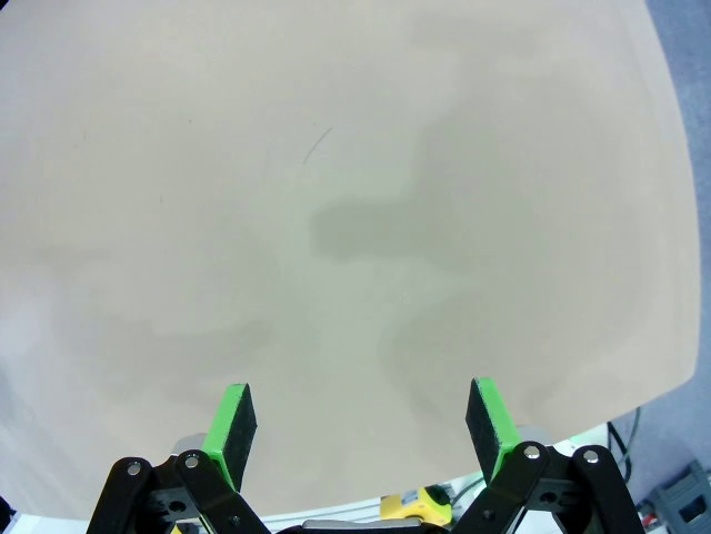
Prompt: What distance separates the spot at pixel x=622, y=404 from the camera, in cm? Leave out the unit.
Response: 30.6

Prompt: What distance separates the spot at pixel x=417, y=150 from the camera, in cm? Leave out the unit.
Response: 23.8

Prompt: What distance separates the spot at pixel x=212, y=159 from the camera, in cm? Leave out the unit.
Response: 24.8

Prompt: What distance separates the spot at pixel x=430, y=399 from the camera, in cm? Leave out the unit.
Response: 31.0

